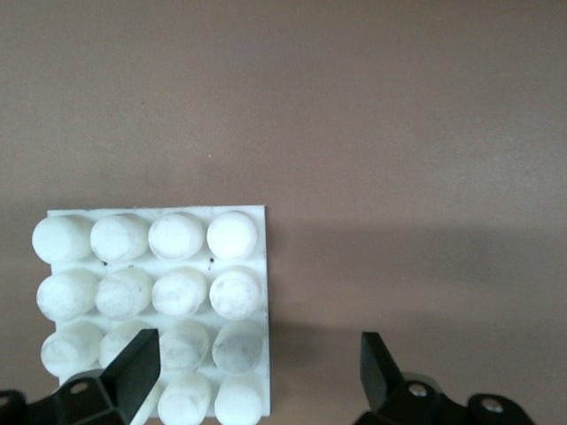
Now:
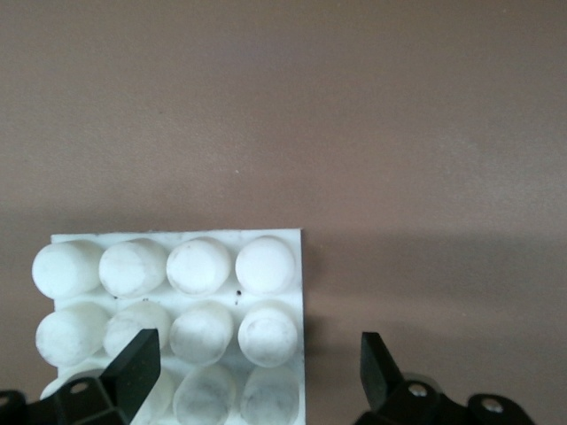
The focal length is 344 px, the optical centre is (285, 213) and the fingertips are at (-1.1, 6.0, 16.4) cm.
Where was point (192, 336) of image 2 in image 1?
[170, 294]
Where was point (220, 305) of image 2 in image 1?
[195, 269]
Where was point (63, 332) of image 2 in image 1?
[60, 292]
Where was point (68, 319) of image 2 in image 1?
[64, 281]
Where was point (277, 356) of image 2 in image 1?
[242, 310]
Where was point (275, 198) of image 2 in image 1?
[243, 179]
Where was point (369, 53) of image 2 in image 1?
[325, 53]
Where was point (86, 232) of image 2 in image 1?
[78, 208]
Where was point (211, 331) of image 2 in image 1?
[186, 290]
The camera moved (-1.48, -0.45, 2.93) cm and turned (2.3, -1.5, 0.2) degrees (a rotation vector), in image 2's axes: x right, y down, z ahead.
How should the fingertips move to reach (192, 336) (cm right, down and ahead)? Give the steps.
Match in image 1: (170, 294)
Lens distortion: small
With the camera's turn undone = (170, 294) rotated by (-2.3, 1.5, -0.2) degrees = (179, 308)
Parallax in y = 308 - 336 = -28 px
Pixels from centre = 308 - 213 = 95 px
Depth = (focal length * move down - pixels from centre * move ahead) / parallax = (344 * (-0.45) - 95 * 2.93) / (-28) = (-154.8 - 278.35) / (-28) = -433.15 / (-28) = 15.5 cm
Right of the camera = (x - centre x) * depth / focal length = (192 - 285) * 15.5 / 344 = -4.2 cm
Down from the camera = (y - centre y) * depth / focal length = (336 - 213) * 15.5 / 344 = 5.5 cm
From the fingertips = (right, down, depth) - fingertips = (-4.2, 5.5, 15.5) - (-1.1, 6.0, 16.4) = (-3.1, -0.5, -0.9) cm
If I closed now, would that point be between the fingertips? maybe
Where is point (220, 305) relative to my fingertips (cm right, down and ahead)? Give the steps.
Match in image 1: (195, 269)
Lens distortion: small
With the camera's turn undone = (195, 269) rotated by (-2.3, 1.5, -0.2) degrees = (204, 283)
Parallax in y = 283 - 305 = -22 px
Pixels from centre = 283 - 213 = 70 px
Depth = (focal length * move down - pixels from centre * move ahead) / parallax = (344 * (-0.45) - 70 * 2.93) / (-22) = (-154.8 - 205.1) / (-22) = -359.9 / (-22) = 16.4 cm
Right of the camera = (x - centre x) * depth / focal length = (220 - 285) * 16.4 / 344 = -3.1 cm
Down from the camera = (y - centre y) * depth / focal length = (305 - 213) * 16.4 / 344 = 4.4 cm
From the fingertips = (right, down, depth) - fingertips = (-3.1, 4.4, 16.4) - (-1.1, 6.0, 16.4) = (-2.0, -1.6, 0.0) cm
If I closed now, would that point be between the fingertips? maybe
